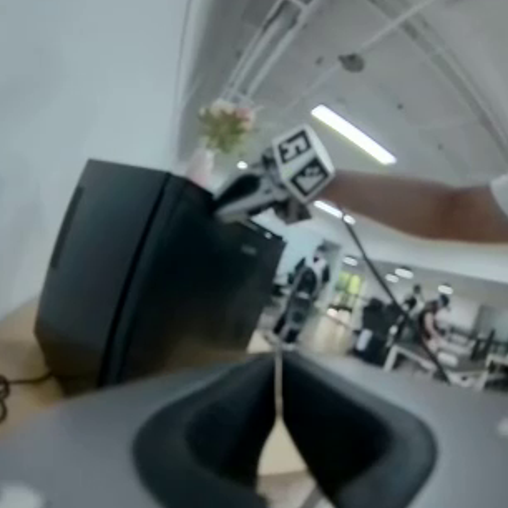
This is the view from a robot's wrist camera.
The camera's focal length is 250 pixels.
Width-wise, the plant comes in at twelve centimetres.
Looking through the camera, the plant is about sixty centimetres away.
